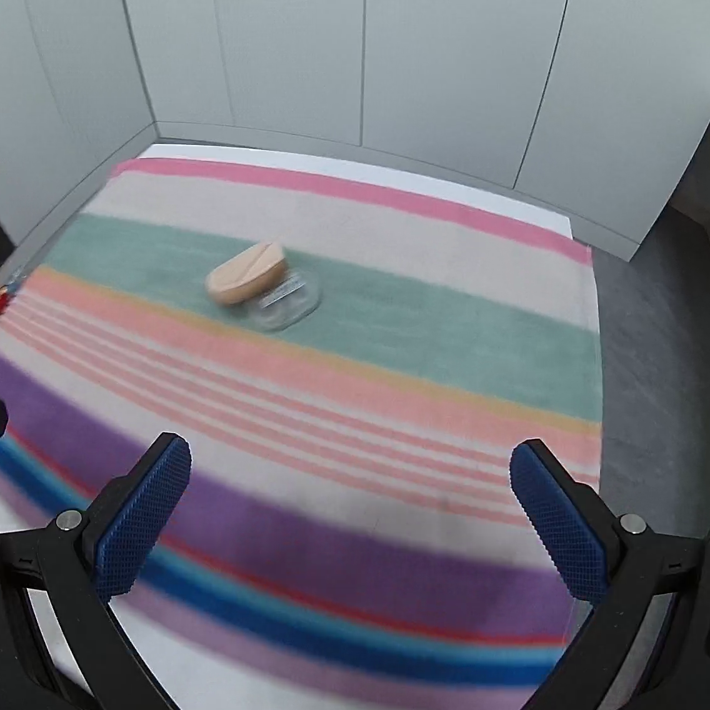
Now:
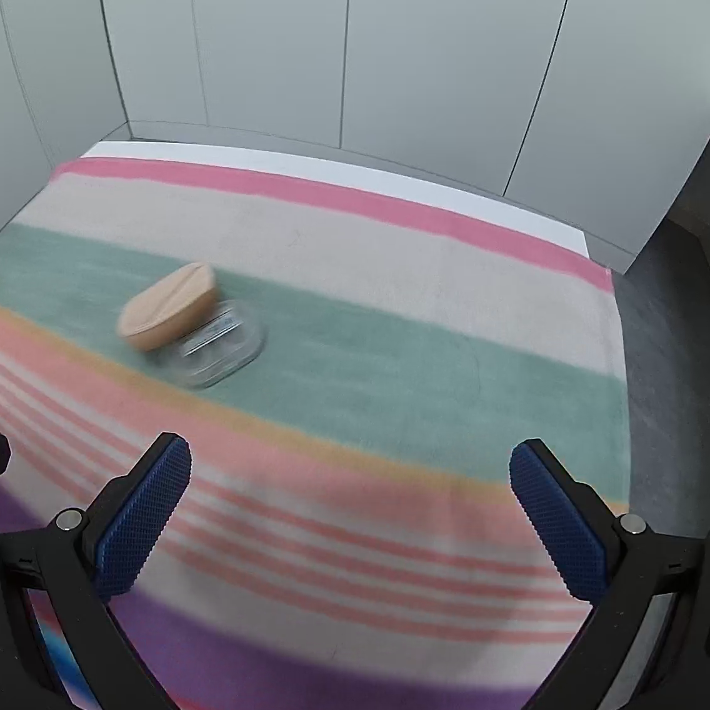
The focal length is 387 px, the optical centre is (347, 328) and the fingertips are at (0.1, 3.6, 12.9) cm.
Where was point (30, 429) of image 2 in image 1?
[124, 371]
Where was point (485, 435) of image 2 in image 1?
[483, 363]
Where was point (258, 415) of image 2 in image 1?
[317, 349]
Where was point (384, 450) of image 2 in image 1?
[409, 371]
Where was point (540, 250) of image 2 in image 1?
[531, 233]
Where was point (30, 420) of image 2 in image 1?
[124, 364]
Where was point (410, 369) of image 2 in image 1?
[429, 317]
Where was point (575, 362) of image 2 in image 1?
[555, 316]
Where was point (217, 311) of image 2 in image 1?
[286, 275]
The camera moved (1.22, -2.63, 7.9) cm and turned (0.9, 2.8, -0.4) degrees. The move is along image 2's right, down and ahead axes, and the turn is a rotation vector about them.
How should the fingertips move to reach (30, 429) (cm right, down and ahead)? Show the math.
Same point in image 1: (124, 371)
Lens distortion: too large to triangulate
Depth ~ 17.0 cm
Right of the camera ~ -19.4 cm
Down from the camera ~ 6.2 cm
Offset = (right, down, depth) - fingertips = (-19.4, 6.2, 17.0) - (0.1, 3.6, 12.9) = (-19.5, 2.6, 4.1) cm
Between the fingers? no
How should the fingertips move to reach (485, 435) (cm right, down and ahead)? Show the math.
Same point in image 1: (483, 363)
Lens distortion: too large to triangulate
Depth ~ 19.1 cm
Right of the camera ~ 7.4 cm
Down from the camera ~ 5.7 cm
Offset = (right, down, depth) - fingertips = (7.4, 5.7, 19.1) - (0.1, 3.6, 12.9) = (7.3, 2.1, 6.2) cm
Between the fingers? no
